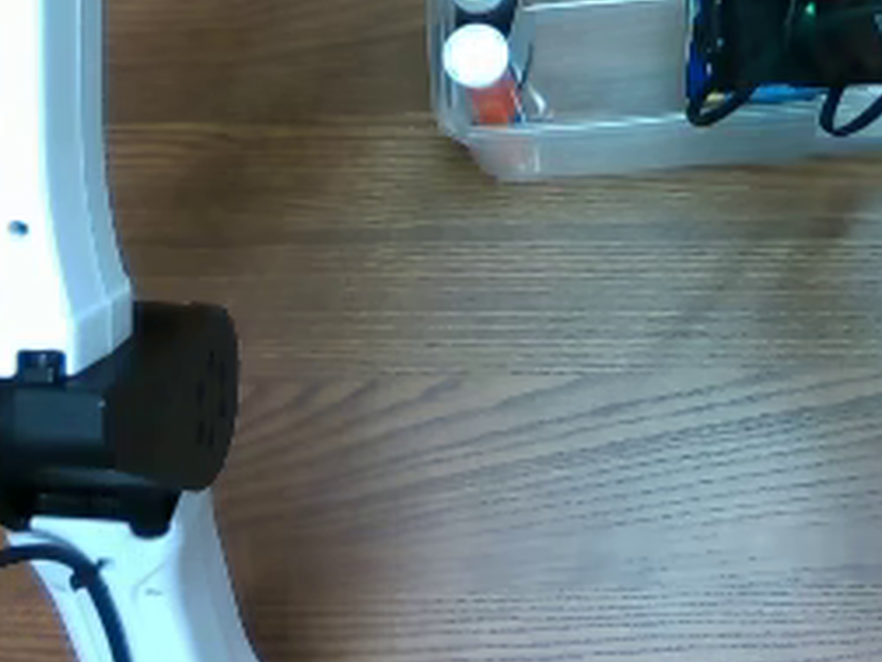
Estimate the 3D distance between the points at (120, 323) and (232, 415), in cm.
8.8
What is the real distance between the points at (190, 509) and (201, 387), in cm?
6.6
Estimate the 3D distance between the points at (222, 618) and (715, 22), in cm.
35.6
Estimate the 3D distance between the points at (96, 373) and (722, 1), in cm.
41.1
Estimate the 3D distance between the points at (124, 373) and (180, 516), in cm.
11.6
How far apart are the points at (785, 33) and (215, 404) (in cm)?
34.6
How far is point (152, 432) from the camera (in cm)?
47.7
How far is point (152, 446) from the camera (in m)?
0.477
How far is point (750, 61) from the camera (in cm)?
77.4
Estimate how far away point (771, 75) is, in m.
0.777
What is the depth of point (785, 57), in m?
0.780
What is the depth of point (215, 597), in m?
0.621
